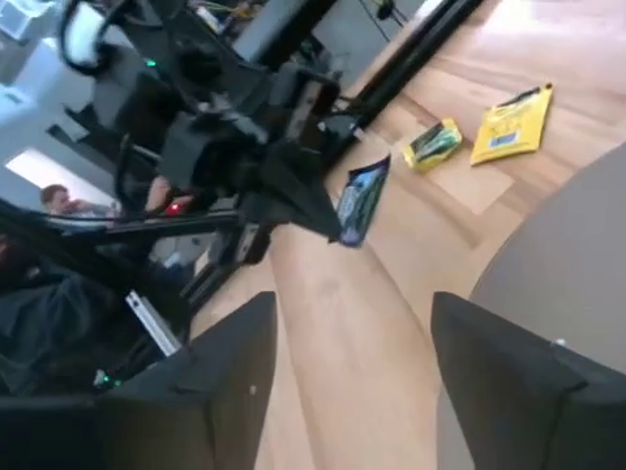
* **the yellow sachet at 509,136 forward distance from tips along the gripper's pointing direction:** 29 centimeters
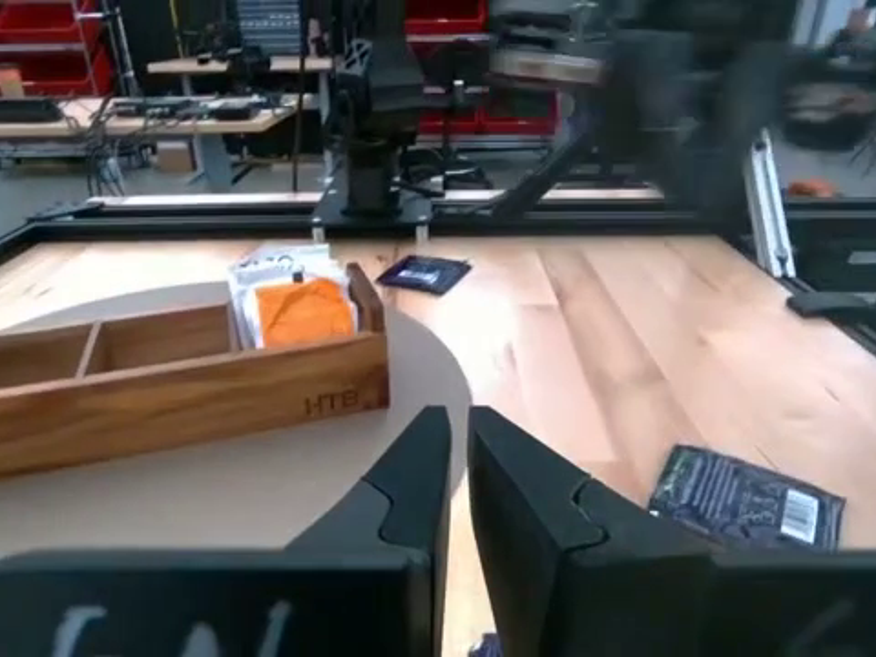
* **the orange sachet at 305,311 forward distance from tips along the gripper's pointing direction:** 23 centimeters
